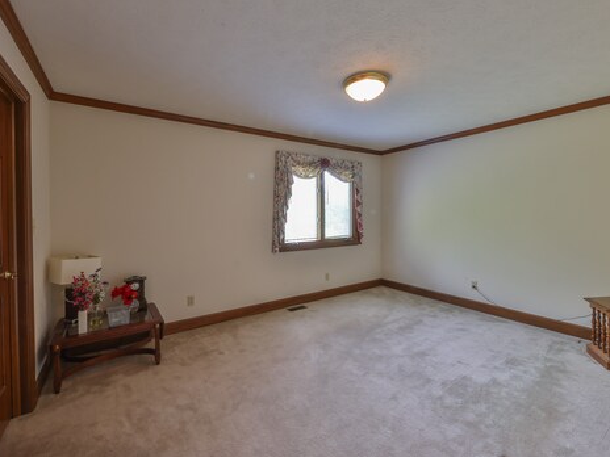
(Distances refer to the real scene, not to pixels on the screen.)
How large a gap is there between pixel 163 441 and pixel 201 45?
2.46 meters

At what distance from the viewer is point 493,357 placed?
115 inches

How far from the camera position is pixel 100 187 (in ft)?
10.1

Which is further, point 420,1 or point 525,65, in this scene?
point 525,65

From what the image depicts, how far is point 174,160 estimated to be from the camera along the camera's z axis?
3485 millimetres

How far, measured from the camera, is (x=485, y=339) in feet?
10.9

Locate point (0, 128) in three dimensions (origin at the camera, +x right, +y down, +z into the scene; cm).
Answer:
(-189, -63, 194)

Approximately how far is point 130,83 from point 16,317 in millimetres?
1936

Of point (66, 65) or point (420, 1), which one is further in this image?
point (66, 65)

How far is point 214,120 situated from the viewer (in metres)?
3.65

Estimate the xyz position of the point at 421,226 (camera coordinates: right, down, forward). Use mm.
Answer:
(1806, -47, 4928)

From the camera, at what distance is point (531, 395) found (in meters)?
2.34

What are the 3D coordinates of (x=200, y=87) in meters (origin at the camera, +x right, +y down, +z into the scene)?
(-0.91, -1.24, 2.73)

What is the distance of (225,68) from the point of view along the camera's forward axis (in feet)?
7.79

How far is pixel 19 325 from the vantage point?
6.89 feet

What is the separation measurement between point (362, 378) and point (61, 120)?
11.5 ft

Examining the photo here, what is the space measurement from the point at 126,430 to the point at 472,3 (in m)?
3.15

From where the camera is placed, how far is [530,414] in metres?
2.14

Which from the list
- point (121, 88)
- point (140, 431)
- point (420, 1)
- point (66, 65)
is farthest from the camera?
point (121, 88)

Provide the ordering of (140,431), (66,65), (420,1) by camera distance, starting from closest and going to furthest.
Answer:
(420,1)
(140,431)
(66,65)

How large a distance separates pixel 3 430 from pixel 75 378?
0.62m

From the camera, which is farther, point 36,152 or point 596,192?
point 596,192

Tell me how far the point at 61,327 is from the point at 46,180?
4.13 feet
